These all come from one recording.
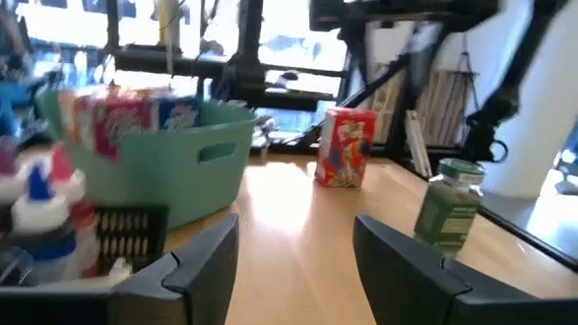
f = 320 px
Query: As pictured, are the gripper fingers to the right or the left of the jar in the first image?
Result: left
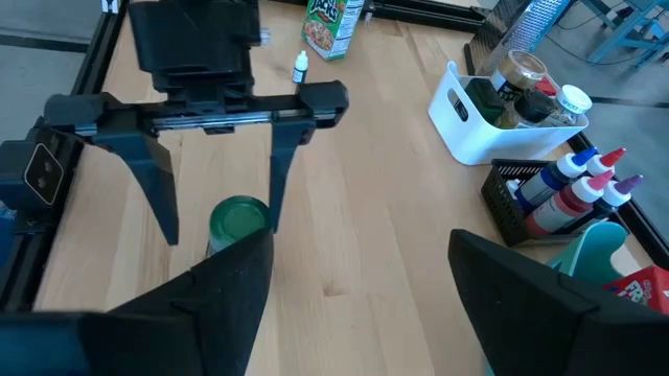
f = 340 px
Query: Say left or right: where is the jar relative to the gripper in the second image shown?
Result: right
